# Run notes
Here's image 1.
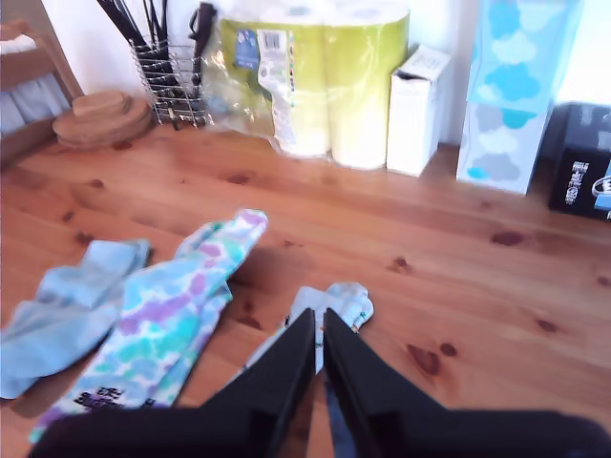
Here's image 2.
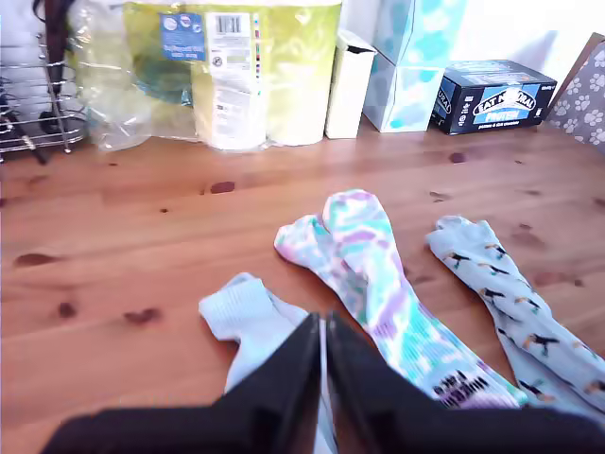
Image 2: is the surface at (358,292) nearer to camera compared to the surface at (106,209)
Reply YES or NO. YES
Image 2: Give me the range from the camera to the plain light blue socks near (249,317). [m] 0.407
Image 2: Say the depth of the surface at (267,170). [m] 0.651
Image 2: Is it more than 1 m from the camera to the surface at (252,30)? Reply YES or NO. NO
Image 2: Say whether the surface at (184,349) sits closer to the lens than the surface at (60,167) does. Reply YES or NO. YES
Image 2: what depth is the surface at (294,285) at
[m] 0.467
